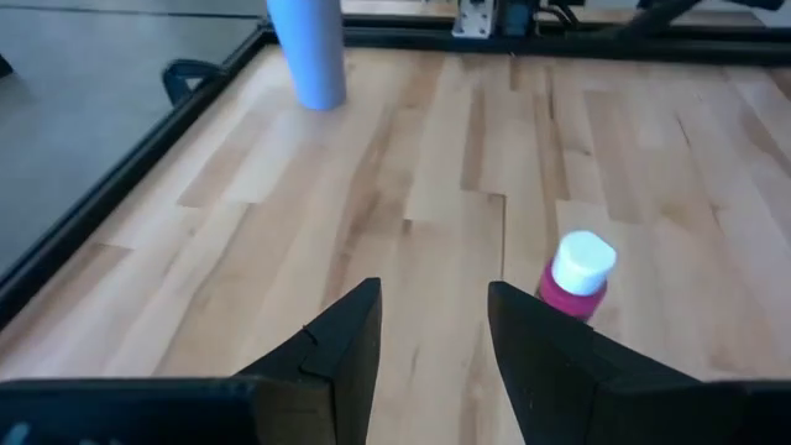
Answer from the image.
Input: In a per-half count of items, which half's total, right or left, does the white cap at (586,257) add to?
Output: right
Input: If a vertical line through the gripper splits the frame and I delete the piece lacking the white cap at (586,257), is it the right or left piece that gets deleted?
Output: left
